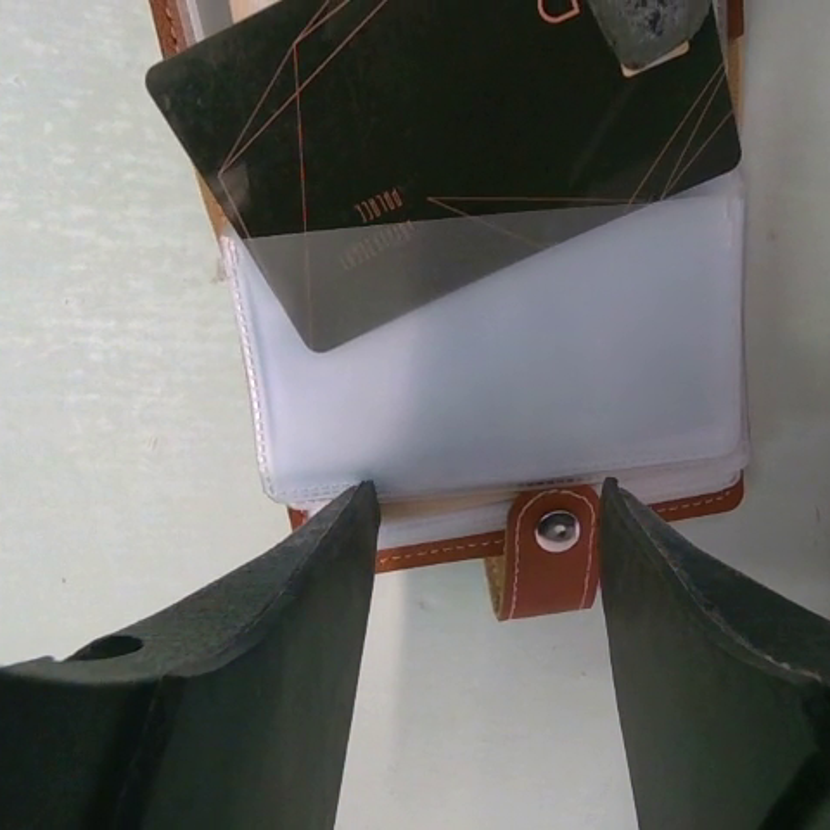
Would shoving the brown leather card holder at (559, 574) leftward bring it closer to the middle of the picture?
A. no
B. yes
B

In a selfie-style mirrored version of this photo, is the brown leather card holder at (559, 574) on the right side?
A. yes
B. no
B

